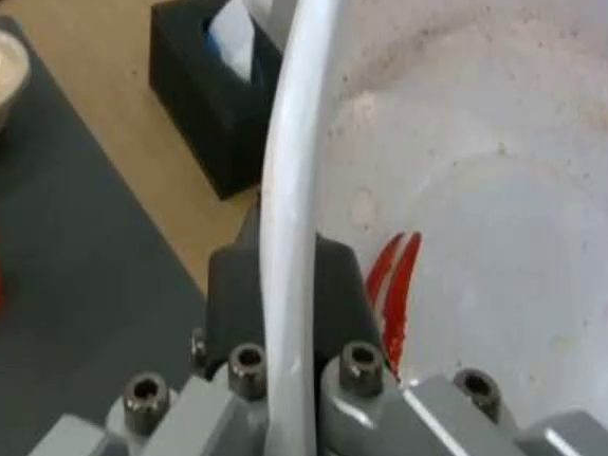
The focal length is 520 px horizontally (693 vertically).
How far back from the lens is point 583,74?
A. 0.20 meters
B. 0.10 meters
C. 0.77 meters
D. 0.39 meters
Answer:
A
Taking depth into account, what's the distance between point 351,160 and point 77,13?
A. 0.74 meters
B. 0.34 meters
Answer:
A
What's the front-to-back distance from point 351,160 to point 118,322, relative to the camera?
A. 0.14 meters
B. 0.34 meters
C. 0.54 meters
D. 0.22 meters
Answer:
B
Estimate the camera's range to point 39,220.
A. 0.29 meters
B. 0.55 meters
Answer:
B
